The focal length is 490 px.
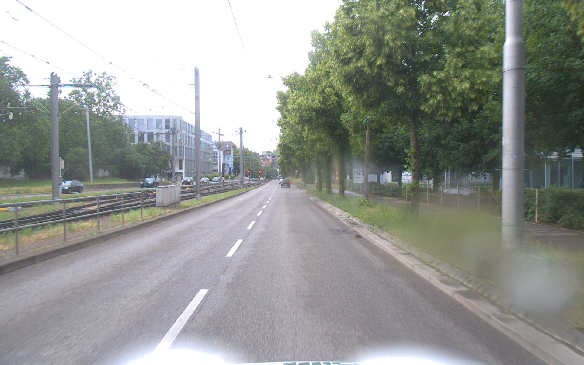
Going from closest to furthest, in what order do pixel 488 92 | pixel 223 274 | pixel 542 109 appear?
pixel 223 274 → pixel 488 92 → pixel 542 109

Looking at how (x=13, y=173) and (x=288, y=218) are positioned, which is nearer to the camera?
(x=288, y=218)

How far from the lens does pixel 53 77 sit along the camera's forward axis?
30.9 meters

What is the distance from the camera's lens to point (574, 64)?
12168 millimetres

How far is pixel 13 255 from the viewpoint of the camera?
29.0ft

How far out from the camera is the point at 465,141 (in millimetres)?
23008

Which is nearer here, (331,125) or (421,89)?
(421,89)

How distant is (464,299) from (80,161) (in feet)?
250

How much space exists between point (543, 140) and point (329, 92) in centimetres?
1714

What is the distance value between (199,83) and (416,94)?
19264mm

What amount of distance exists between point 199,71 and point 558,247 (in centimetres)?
2507

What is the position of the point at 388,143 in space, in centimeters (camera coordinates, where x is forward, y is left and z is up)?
(4028, -755, 282)

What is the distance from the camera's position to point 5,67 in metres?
60.7

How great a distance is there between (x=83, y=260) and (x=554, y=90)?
39.9 feet

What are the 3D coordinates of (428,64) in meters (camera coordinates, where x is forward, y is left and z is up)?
(13.44, -3.60, 2.99)

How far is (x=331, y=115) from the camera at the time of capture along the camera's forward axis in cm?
3102

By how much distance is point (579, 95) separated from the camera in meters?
14.0

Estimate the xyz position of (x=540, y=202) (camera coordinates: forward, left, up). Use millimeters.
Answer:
(16692, -8277, -746)

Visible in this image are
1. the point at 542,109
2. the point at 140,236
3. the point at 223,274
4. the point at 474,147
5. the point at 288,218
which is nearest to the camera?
the point at 223,274

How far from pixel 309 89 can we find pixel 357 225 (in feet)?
57.0

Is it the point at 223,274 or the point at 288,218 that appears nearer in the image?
the point at 223,274

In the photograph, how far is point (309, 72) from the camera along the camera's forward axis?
3064cm

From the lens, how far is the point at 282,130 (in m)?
52.2
